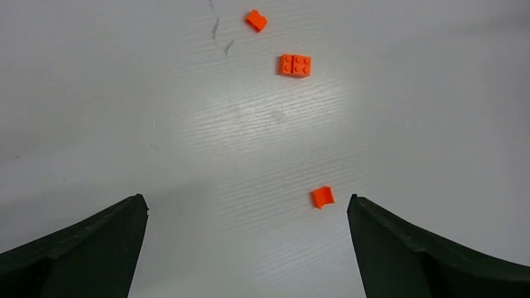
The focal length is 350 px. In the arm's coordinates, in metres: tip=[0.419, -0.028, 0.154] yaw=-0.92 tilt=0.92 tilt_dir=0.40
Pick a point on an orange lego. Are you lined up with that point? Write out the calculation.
Orange lego: at (323, 196)
Where the gripper would land if lowered straight down: (197, 187)
Gap right in the picture ~ 0.114 m
Gap up in the picture ~ -0.011 m
Picture right, in the arm's axes = (cos(yaw), sin(yaw)) = (cos(-0.92), sin(-0.92)) = (0.606, -0.796)
Picture up, in the arm's axes = (-sin(yaw), cos(yaw)) = (0.796, 0.606)
Move = gap right * picture right + gap up * picture up = 0.114 * (0.606, -0.796) + (-0.011) * (0.796, 0.606) = (0.060, -0.097) m
Target = tip + move = (0.419, -0.028) + (0.060, -0.097) = (0.479, -0.125) m
Length of the move = sqrt(0.060**2 + (-0.097)**2) = 0.114 m
Lined up (within 0.02 m)? 0.114 >= 0.02, so no
